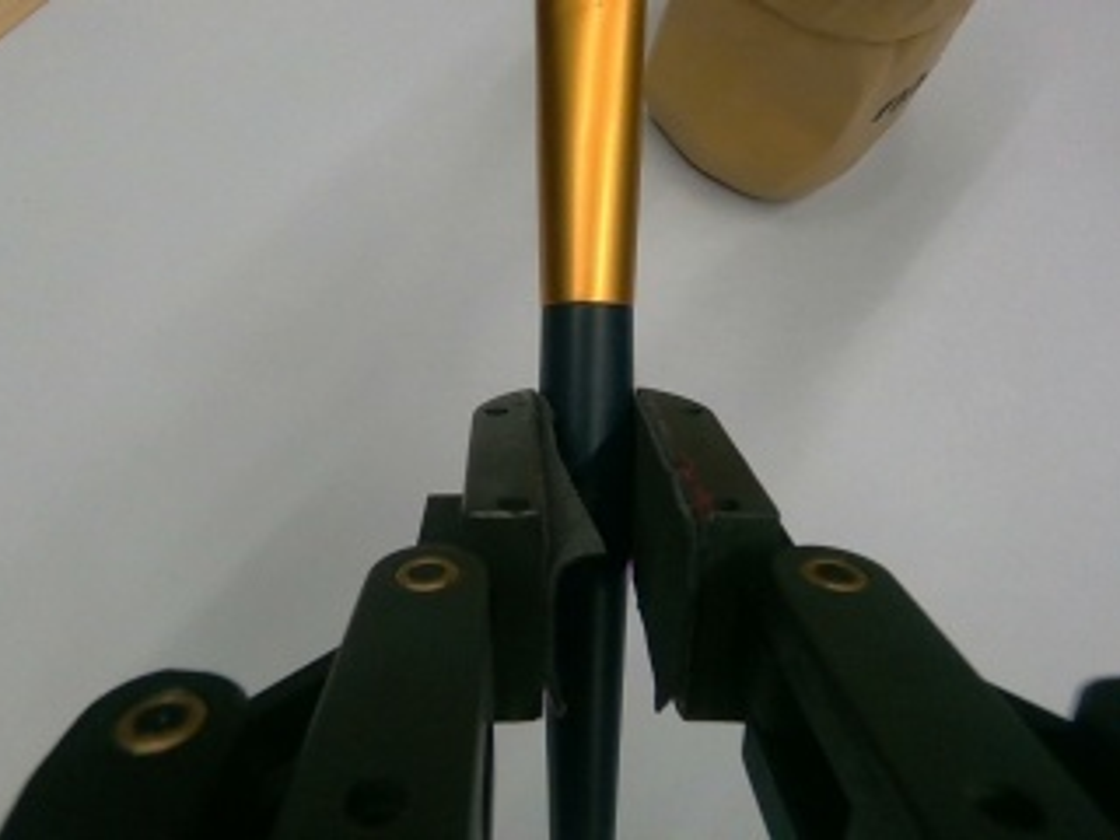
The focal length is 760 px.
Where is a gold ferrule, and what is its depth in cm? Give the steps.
Position in the image: (600, 166)
Endpoints: (540, 152), (638, 152)
Size in the image = 638 - 540 = 98 px
Real size ≈ 1.1 cm
Distance = focal length × real size / size in the image = 760 × 1.1 / 98 = 8.5 cm
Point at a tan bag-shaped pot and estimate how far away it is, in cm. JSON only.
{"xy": [782, 78], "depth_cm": 18.4}
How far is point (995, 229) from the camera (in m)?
0.224
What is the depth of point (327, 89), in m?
0.237
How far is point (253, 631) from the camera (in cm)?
18.9
